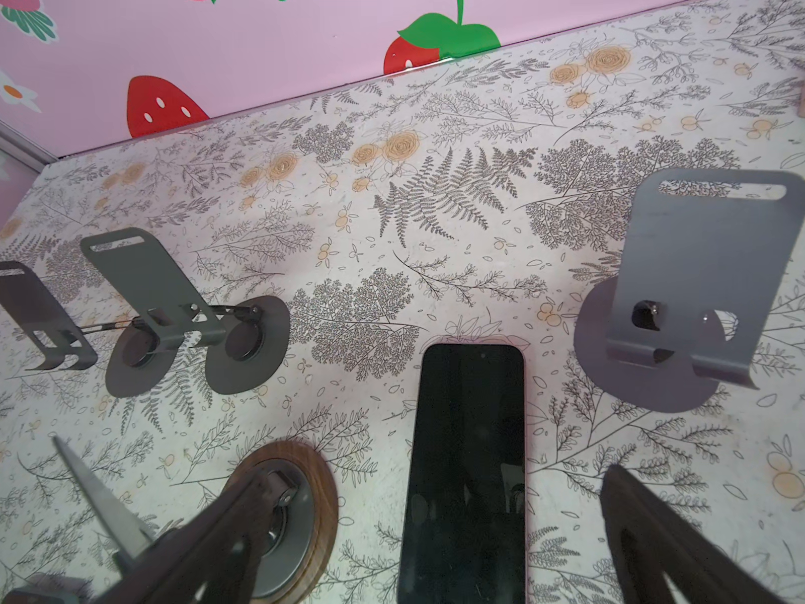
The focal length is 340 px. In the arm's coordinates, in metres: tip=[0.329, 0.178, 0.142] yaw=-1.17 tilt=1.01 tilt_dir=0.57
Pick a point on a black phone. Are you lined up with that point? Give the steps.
Black phone: at (463, 537)
Going straight down, the gripper lands at: (487, 494)
Error right in the picture: about -0.016 m
Error up in the picture: about -0.019 m
Picture right, in the arm's axes = (cos(yaw), sin(yaw)) = (cos(-1.17), sin(-1.17)) = (0.390, -0.921)
Picture up, in the arm's axes = (-sin(yaw), cos(yaw)) = (0.921, 0.390)
Move = error right * picture right + error up * picture up = -0.016 * (0.390, -0.921) + (-0.019) * (0.921, 0.390) = (-0.024, 0.007) m
Target = tip + move = (0.329, 0.178) + (-0.024, 0.007) = (0.305, 0.185) m
Length of the move = sqrt((-0.024)^2 + 0.007^2) = 0.025 m
Lined up (within 0.02 m)? 0.025 >= 0.02, so no
